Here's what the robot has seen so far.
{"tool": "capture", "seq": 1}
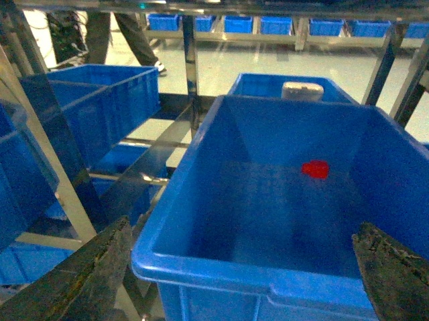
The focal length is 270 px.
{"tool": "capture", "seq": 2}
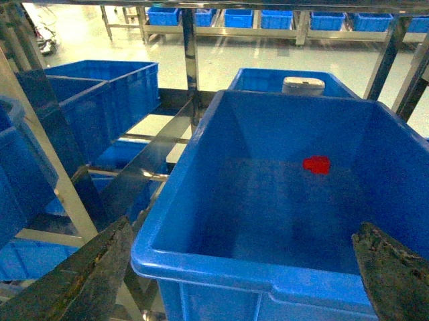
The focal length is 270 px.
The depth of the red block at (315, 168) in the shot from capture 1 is 25 in.
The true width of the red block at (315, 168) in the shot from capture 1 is 2 in.
